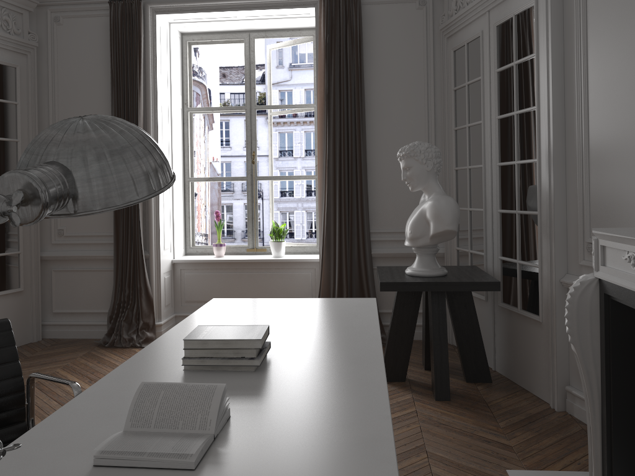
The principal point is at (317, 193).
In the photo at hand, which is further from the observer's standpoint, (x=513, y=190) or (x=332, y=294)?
(x=332, y=294)

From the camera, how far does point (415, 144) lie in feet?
12.3

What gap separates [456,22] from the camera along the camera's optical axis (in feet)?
14.7

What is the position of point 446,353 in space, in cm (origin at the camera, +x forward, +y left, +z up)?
(350, -82, -102)

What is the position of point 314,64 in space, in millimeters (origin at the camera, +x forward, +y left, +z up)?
(5628, 35, 1323)

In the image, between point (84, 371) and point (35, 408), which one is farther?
point (84, 371)

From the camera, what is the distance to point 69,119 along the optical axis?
0.76 meters

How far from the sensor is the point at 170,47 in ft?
17.8

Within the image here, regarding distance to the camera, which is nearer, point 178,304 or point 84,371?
point 84,371

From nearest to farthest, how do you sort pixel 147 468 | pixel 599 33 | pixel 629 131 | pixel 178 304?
pixel 147 468
pixel 629 131
pixel 599 33
pixel 178 304

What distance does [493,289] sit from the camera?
343cm

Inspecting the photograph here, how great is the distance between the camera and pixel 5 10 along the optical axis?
4.79 m

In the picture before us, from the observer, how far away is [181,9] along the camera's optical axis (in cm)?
505

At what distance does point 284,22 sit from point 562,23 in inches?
114

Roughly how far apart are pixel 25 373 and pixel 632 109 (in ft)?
14.4

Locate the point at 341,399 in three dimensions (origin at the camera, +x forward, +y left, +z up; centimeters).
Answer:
(152, -7, -57)

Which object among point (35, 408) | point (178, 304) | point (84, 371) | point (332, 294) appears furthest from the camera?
point (178, 304)

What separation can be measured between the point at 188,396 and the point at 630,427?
1.92 meters

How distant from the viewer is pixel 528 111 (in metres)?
3.54

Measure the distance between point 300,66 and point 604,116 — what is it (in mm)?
6097

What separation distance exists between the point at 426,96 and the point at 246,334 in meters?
3.53

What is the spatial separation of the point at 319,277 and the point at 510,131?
238cm

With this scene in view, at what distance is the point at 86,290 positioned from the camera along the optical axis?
5137 millimetres
